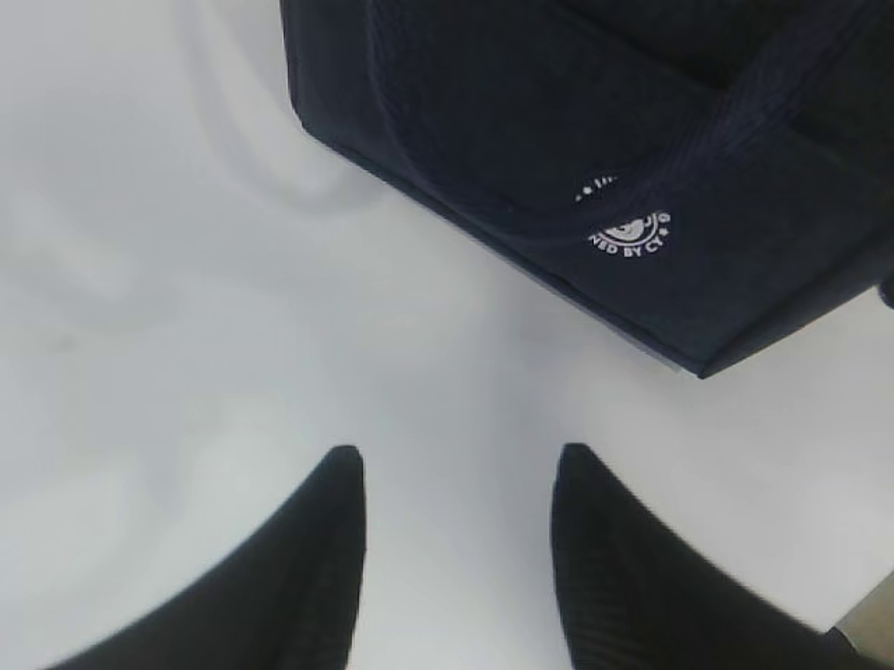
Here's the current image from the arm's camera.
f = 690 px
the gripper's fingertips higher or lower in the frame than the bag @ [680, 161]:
lower
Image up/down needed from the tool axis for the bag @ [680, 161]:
up
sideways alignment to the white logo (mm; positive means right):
63
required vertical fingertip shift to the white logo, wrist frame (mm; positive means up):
15
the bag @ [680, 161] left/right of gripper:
right
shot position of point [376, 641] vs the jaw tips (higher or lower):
lower
